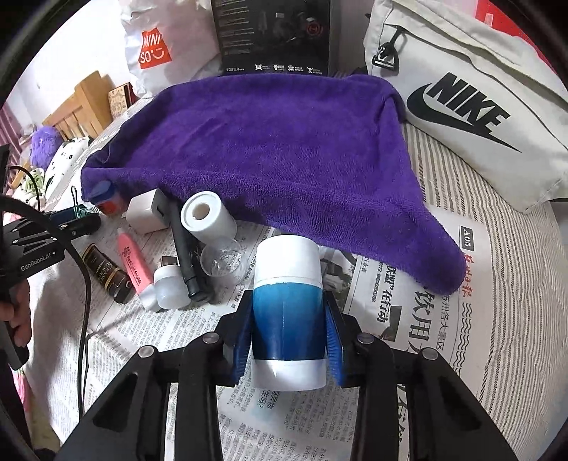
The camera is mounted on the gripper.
spatial distance the surface at column 445, row 98 to the dark brown tube at column 106, row 273 (cm): 36.6
purple terry towel in view: 1
pixel of the white roll: column 208, row 220
